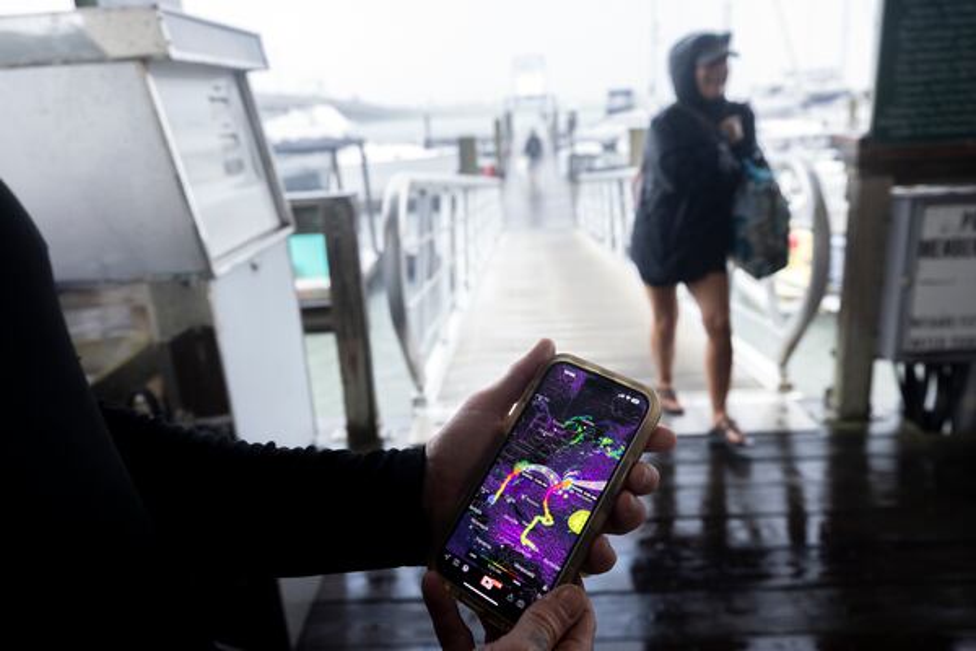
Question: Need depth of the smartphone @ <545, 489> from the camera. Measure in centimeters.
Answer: 47.3 centimeters

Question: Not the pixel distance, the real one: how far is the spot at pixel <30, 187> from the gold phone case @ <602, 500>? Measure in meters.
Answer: 0.406 meters

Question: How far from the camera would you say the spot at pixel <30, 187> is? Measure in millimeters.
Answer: 565 millimeters

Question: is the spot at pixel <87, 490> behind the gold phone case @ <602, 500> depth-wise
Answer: no

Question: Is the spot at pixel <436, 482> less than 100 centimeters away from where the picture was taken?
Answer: yes

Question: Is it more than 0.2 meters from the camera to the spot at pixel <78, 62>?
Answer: yes

